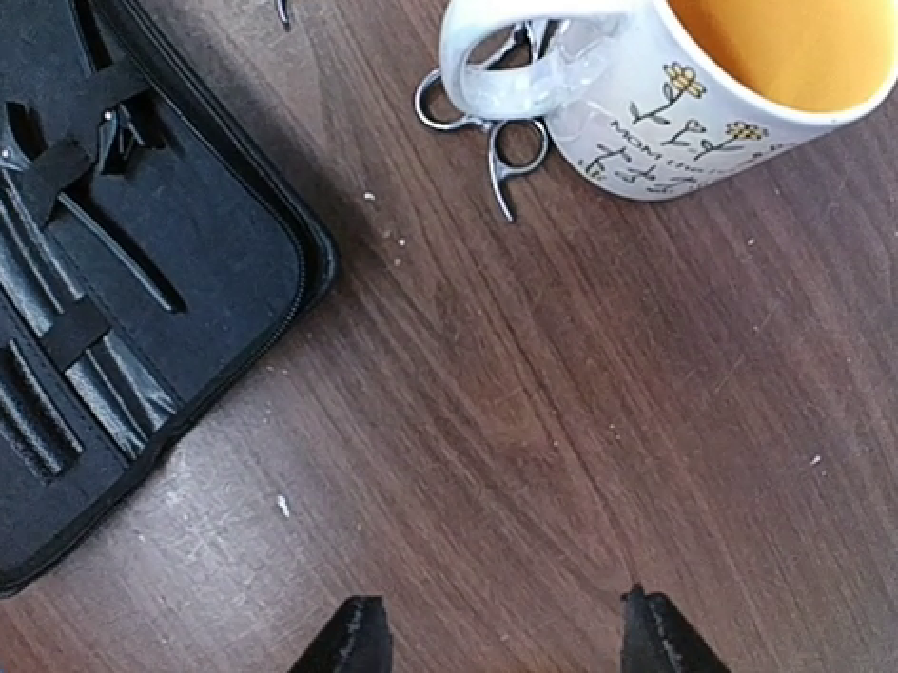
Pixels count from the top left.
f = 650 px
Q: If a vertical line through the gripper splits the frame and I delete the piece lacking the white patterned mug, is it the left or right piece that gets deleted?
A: left
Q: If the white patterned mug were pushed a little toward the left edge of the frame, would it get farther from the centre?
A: no
